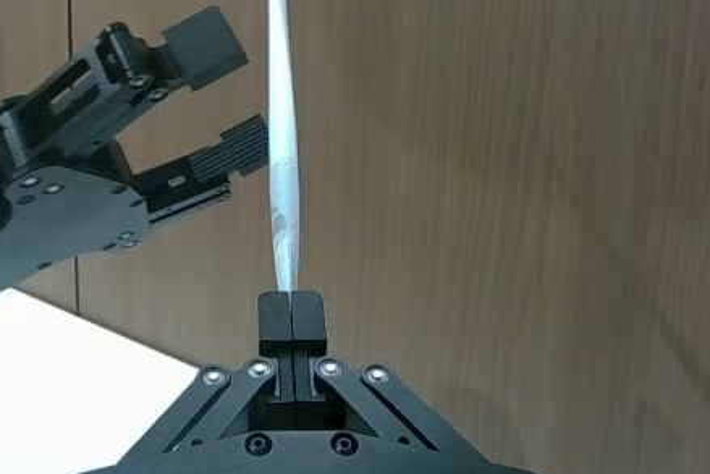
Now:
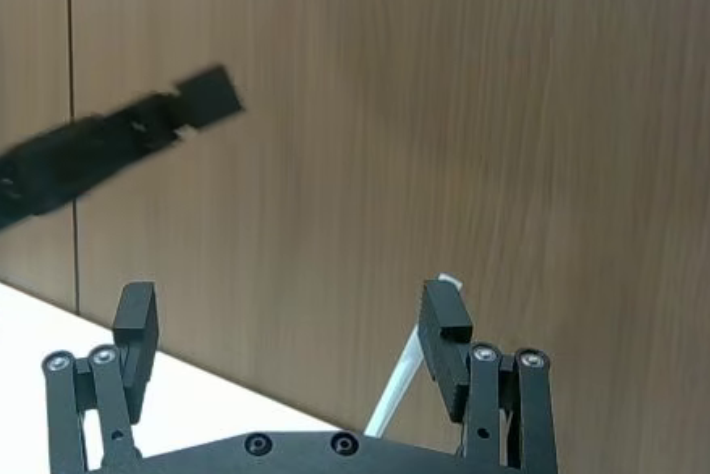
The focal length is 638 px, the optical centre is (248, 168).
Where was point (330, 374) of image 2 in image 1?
hidden
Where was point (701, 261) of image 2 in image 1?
[700, 259]
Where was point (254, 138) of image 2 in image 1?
hidden
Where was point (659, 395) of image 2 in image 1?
[659, 394]
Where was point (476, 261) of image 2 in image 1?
[476, 260]
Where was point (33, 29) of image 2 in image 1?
[33, 30]
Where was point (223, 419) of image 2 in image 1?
hidden
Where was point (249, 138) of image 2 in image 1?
hidden
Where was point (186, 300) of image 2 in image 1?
[187, 300]
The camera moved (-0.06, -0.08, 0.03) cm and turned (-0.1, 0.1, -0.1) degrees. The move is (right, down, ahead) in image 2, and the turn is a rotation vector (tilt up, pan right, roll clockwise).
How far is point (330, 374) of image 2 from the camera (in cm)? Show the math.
In image 1: hidden, so can't triangulate
Depth ≈ 48.9 cm
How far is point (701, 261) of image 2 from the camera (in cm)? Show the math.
In image 1: (700, 259)
Lens distortion: small
With the camera's turn undone = (700, 259) rotated by (0.1, -0.1, 0.1) degrees = (698, 259)
Shift in x = 698 - 701 = -3 px, too small to triangulate
Depth ≈ 33.0 cm
